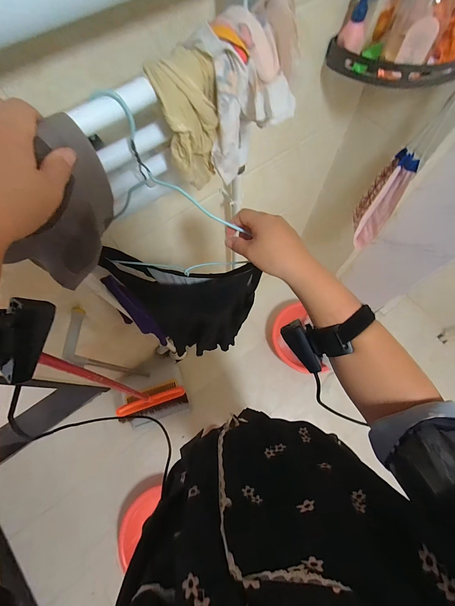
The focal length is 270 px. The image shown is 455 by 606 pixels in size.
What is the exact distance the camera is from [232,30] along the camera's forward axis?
25.7cm

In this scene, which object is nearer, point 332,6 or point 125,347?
point 332,6

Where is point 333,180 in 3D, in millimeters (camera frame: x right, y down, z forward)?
(396, -458, 1000)

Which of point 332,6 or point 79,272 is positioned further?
point 332,6

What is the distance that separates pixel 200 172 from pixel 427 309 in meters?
1.464

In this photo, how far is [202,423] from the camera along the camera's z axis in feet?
4.289

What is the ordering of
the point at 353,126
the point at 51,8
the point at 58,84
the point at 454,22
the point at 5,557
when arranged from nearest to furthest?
the point at 51,8
the point at 58,84
the point at 454,22
the point at 353,126
the point at 5,557

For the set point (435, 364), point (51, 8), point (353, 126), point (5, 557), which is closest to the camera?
point (51, 8)

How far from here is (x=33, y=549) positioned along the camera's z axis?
109.7 cm

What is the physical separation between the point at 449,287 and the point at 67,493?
1.928 meters

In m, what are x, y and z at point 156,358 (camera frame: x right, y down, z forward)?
(-0.357, 0.279, 1.352)

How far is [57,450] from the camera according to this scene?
1.206 metres

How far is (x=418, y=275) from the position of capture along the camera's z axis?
1.262 metres

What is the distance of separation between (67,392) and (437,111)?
5.327ft

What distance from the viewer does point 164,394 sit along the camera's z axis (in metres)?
1.213

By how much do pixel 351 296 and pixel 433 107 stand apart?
609 millimetres

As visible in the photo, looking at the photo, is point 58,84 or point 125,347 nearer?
point 58,84

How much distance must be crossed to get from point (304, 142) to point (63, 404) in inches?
56.70

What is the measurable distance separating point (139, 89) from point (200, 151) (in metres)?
0.092

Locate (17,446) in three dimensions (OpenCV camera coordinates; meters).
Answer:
(-0.929, 0.634, 1.182)

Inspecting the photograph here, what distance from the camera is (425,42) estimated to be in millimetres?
464

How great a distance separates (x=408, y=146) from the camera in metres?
0.699

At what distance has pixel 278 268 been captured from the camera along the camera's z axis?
0.325m
